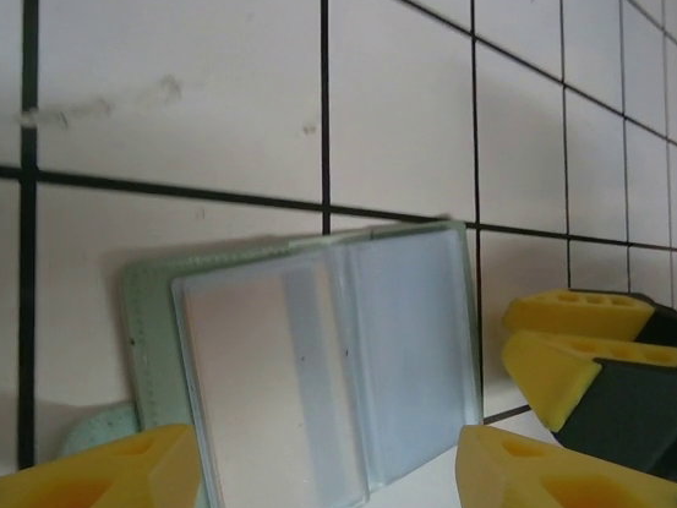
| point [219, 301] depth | 5.8 inches |
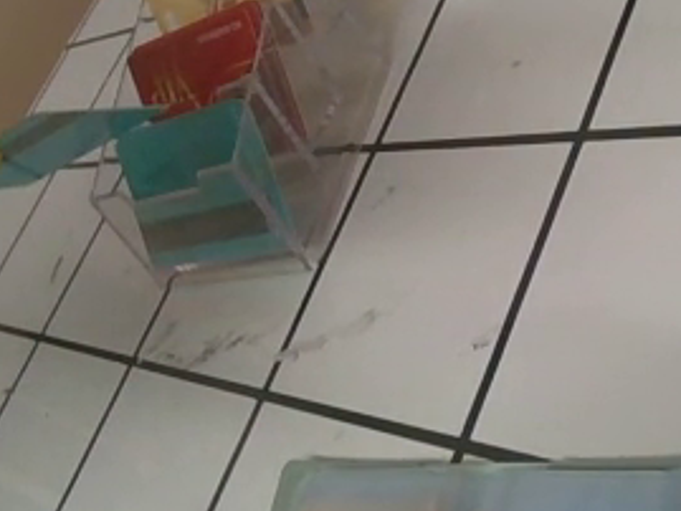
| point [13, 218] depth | 24.7 inches |
